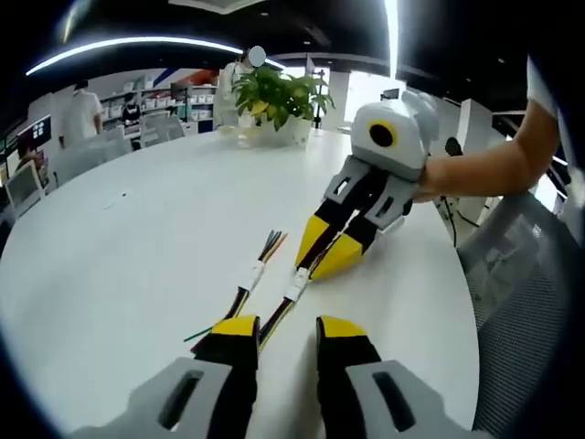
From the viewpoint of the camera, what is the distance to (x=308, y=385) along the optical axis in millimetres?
93

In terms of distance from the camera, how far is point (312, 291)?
0.162m

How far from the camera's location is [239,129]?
0.670 metres

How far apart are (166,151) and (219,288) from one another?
0.714 m

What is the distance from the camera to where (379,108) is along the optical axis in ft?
0.414

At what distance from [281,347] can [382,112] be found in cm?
19.6

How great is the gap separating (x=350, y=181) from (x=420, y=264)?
14.1 cm

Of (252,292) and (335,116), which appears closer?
(252,292)

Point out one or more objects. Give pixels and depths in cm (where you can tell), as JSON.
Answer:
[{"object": "potted plant", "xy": [274, 96], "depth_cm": 54.8}, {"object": "white JST connector", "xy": [297, 285], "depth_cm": 16.2}, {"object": "white table", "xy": [137, 247], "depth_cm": 17.6}, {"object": "mesh chair", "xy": [521, 302]}]

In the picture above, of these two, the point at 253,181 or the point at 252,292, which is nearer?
the point at 252,292

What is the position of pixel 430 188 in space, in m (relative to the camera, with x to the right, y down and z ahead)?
(0.166, -0.045, 0.181)

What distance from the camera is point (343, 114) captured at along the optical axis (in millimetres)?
4224

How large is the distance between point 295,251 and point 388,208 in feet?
0.342

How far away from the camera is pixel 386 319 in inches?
5.46

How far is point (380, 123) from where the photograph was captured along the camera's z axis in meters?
0.130

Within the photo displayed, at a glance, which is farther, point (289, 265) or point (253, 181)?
point (253, 181)

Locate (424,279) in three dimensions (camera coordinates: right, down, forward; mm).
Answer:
(157, 61, 181)

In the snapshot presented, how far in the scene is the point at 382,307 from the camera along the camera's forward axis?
0.149 meters
